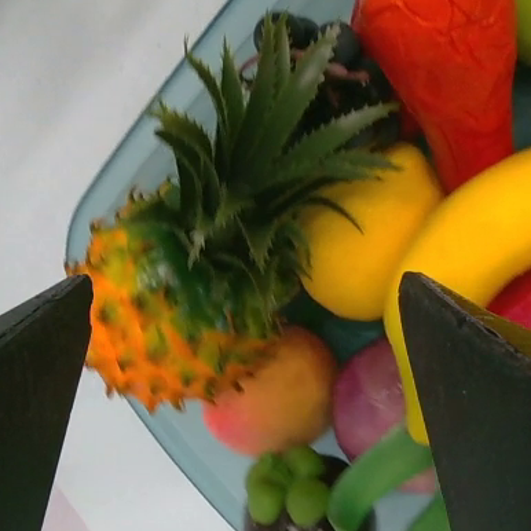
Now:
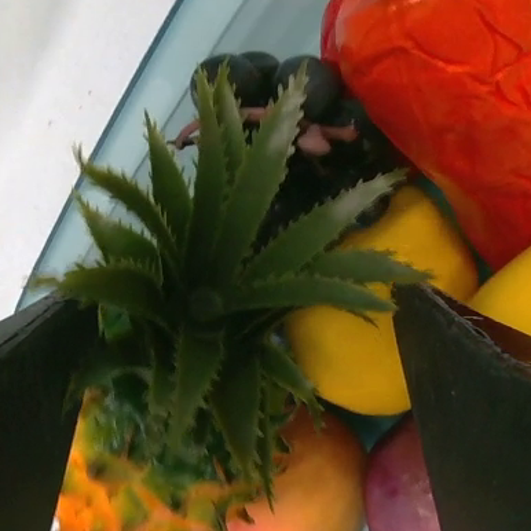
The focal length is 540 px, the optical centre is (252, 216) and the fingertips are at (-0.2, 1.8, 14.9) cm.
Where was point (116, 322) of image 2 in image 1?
[172, 193]
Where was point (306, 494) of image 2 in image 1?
[285, 386]
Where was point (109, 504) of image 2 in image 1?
[141, 336]
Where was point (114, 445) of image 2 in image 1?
[154, 285]
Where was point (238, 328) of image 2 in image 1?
[263, 205]
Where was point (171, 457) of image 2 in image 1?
[195, 302]
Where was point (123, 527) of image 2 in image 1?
[148, 356]
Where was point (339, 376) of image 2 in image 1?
[326, 277]
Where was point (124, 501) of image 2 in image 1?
[153, 335]
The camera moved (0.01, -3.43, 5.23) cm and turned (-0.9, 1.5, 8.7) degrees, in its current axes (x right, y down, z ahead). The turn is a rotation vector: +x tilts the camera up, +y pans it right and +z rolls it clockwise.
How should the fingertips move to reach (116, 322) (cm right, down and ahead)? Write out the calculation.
Same point in image 1: (172, 193)
Lens distortion: small
With the camera's turn undone = (172, 193) rotated by (0.9, -1.5, -8.7) degrees = (154, 198)
Disparity in y = 198 − 322 = -124 px
Pixels from centre = 198 − 216 = -18 px
Depth = (focal length × move down − pixels from centre × move ahead) / disparity = (540 × (-3.43) − (-18) × 5.23) / (-124) = (-1852.2 − (-94.14)) / (-124) = -1758.06 / (-124) = 14.2 cm
Right of the camera = (x − centre x) × depth / focal length = (116 − 252) × 14.2 / 540 = -3.6 cm
Down from the camera = (y − centre y) × depth / focal length = (322 − 216) × 14.2 / 540 = 2.8 cm
Offset = (right, down, depth) − fingertips = (-3.6, 2.8, 14.2) − (-0.2, 1.8, 14.9) = (-3.4, 1.0, -0.7) cm
Between the fingers? maybe
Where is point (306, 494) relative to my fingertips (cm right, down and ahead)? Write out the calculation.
Same point in image 1: (285, 386)
Lens distortion: small
With the camera's turn undone = (285, 386) rotated by (0.9, -1.5, -8.7) degrees = (295, 371)
Disparity in y = 371 − 494 = -123 px
Pixels from centre = 371 − 216 = 155 px
Depth = (focal length × move down − pixels from centre × move ahead) / disparity = (540 × (-3.43) − 155 × 5.23) / (-123) = (-1852.2 − 810.65) / (-123) = -2662.85 / (-123) = 21.6 cm
Right of the camera ≈ 2.2 cm
Down from the camera ≈ 11.3 cm
Offset = (right, down, depth) − fingertips = (2.2, 11.3, 21.6) − (-0.2, 1.8, 14.9) = (2.4, 9.5, 6.7) cm
Between the fingers? no
